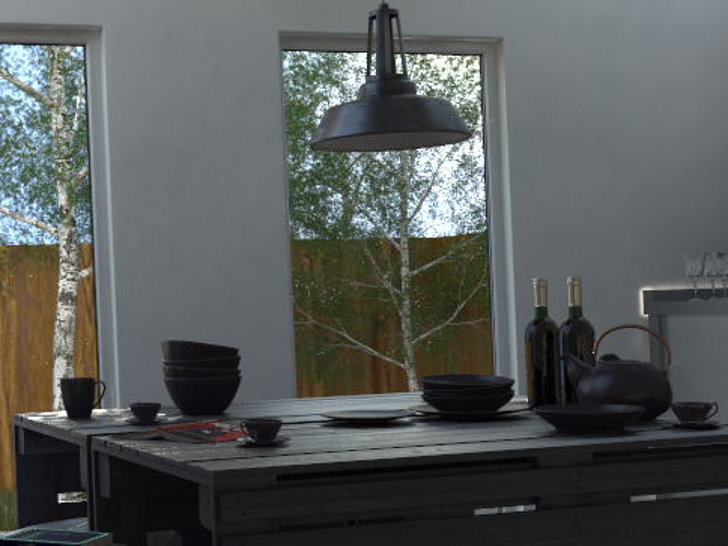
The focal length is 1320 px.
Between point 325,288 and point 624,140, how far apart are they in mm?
1461

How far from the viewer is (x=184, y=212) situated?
15.9 feet

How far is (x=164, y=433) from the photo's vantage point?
296 centimetres

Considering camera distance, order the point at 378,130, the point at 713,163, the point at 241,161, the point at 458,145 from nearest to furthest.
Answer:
the point at 378,130, the point at 241,161, the point at 458,145, the point at 713,163

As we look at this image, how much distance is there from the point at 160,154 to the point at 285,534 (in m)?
2.61

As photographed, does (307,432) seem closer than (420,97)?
Yes

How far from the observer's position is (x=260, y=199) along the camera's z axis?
5.00m

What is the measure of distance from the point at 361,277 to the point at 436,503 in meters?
2.72

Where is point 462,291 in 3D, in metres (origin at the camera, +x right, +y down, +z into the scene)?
(0.37, 0.07, 5.49)

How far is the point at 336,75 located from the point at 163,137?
31.4 inches

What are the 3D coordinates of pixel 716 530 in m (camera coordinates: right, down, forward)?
(0.70, 0.53, 2.90)

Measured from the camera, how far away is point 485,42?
5.56 meters

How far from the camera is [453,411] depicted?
3.39 metres

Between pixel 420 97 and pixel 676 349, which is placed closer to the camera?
pixel 420 97

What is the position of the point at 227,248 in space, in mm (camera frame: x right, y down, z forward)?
(-505, -91, 4930)

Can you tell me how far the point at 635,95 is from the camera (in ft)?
19.1

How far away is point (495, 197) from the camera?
5.55 metres

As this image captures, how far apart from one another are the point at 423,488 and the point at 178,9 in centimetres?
279

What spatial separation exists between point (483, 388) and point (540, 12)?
8.73ft

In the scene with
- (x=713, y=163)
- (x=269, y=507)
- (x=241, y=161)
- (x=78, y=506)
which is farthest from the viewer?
(x=713, y=163)

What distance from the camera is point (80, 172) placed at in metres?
4.76

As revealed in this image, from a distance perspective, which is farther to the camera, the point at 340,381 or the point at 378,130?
the point at 340,381

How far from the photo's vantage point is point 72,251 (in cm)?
474
